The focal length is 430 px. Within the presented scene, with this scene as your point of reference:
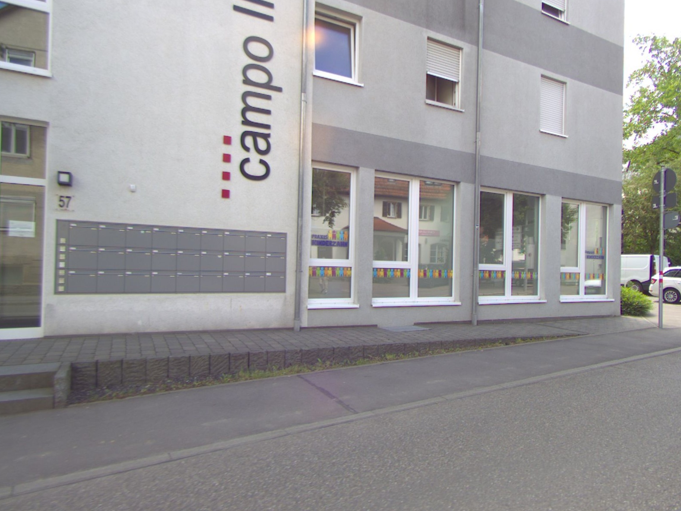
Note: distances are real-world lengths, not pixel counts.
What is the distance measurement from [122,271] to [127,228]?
2.07 ft

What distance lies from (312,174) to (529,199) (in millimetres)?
6136

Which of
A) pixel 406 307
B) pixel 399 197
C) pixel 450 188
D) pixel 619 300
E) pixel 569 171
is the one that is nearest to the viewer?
pixel 406 307

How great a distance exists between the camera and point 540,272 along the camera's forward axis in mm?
10970

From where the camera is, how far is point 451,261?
9679 millimetres

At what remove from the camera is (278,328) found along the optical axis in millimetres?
7554

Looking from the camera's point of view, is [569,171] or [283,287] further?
[569,171]

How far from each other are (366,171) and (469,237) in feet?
9.86

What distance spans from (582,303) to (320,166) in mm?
8426

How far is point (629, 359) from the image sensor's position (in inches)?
276

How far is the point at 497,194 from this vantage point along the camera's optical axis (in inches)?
454

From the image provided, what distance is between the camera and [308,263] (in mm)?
7979

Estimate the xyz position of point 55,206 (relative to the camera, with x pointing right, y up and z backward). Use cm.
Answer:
(-408, 68, -602)

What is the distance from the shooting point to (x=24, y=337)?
19.2 feet

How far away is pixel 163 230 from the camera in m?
6.66

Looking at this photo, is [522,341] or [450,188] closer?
[522,341]

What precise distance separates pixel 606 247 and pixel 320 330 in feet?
30.8

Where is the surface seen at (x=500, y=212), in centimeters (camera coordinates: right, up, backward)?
(392, 101, -1049)

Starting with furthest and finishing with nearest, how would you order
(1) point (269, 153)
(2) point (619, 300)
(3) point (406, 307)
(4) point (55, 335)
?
(2) point (619, 300) > (3) point (406, 307) > (1) point (269, 153) > (4) point (55, 335)

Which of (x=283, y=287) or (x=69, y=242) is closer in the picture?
(x=69, y=242)

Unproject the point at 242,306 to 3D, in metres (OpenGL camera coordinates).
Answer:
(-1.69, -0.85, -7.28)

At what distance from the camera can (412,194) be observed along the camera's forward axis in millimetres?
9148

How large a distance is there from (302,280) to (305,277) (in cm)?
17
